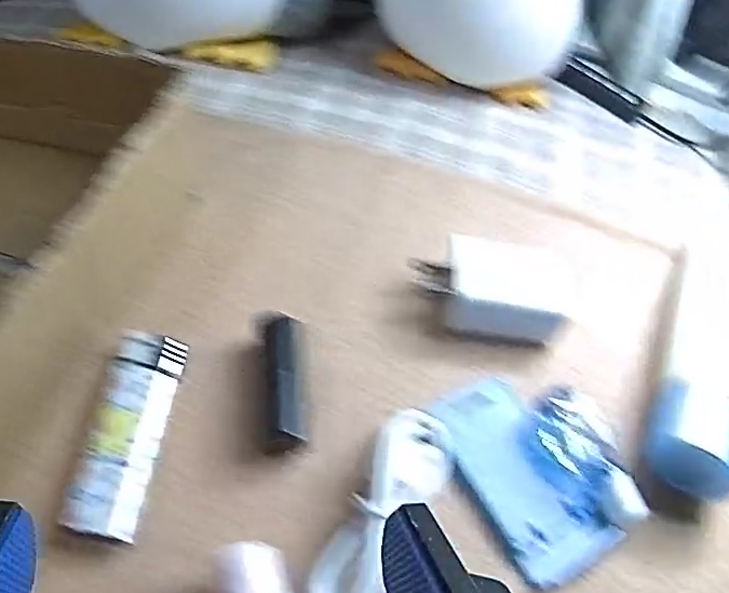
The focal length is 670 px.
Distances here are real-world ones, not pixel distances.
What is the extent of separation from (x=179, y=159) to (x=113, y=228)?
0.056 m

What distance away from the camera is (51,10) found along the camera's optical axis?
443 millimetres

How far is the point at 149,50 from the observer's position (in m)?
0.398

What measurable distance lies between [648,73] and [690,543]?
31.8 centimetres

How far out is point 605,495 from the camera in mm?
221

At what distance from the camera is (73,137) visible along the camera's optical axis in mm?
310

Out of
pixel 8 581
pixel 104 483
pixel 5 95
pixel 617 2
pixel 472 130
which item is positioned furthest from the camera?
pixel 617 2

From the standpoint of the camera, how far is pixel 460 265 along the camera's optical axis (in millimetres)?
265

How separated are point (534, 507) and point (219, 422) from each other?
0.384ft

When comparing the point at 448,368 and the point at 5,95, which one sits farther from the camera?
the point at 5,95

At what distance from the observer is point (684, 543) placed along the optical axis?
0.728 ft

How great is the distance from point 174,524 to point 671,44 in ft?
1.408

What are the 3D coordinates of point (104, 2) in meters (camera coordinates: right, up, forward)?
(-0.153, 0.188, 0.366)

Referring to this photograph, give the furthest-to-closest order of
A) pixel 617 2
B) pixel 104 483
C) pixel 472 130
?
pixel 617 2
pixel 472 130
pixel 104 483

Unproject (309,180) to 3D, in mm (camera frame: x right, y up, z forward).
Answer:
(-26, 56, 322)

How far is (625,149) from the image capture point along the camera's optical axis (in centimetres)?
37.9

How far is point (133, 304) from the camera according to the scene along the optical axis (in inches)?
10.32

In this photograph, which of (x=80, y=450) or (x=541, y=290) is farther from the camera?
(x=541, y=290)

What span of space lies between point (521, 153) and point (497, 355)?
14.2 cm

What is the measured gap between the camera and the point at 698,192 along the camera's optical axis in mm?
362

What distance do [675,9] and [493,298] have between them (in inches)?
11.12

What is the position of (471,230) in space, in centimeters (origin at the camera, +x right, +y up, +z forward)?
(5.1, 3.1, 31.2)

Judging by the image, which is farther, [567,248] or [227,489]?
[567,248]
